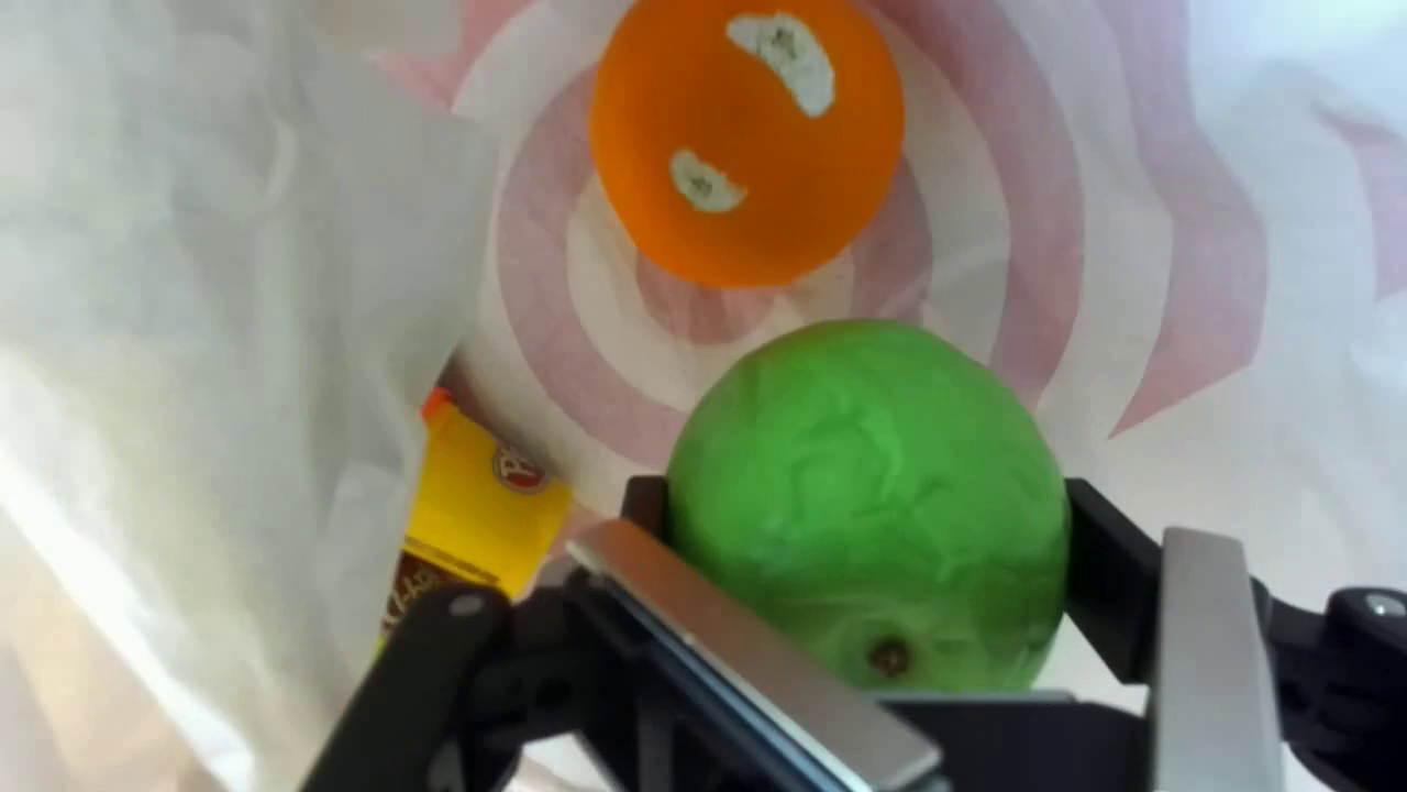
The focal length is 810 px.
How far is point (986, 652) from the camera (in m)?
0.129
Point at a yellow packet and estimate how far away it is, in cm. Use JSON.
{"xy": [483, 496], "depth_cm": 23.7}
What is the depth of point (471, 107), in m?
0.234
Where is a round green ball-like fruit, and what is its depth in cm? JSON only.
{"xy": [867, 485], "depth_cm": 12.7}
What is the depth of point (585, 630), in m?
0.109
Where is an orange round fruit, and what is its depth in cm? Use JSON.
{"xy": [759, 143], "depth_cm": 17.6}
